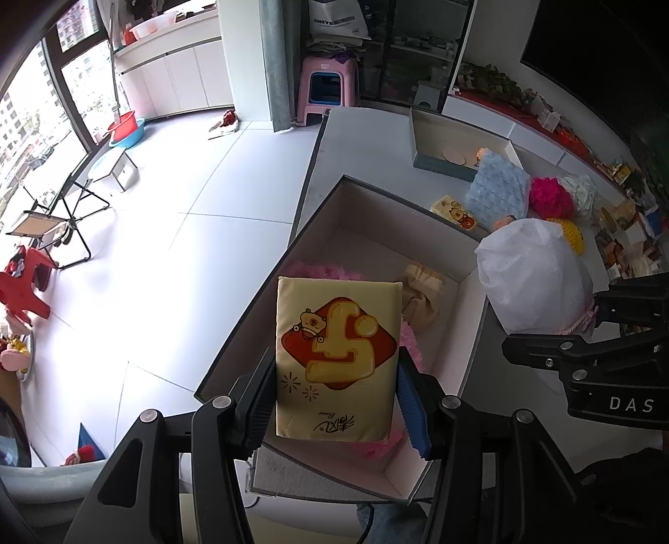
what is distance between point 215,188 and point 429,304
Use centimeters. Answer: 121.4
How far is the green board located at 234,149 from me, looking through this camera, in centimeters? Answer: Not in the image.
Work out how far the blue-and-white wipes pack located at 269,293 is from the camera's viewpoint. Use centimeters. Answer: Not found.
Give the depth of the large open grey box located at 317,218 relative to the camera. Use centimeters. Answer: 26.6
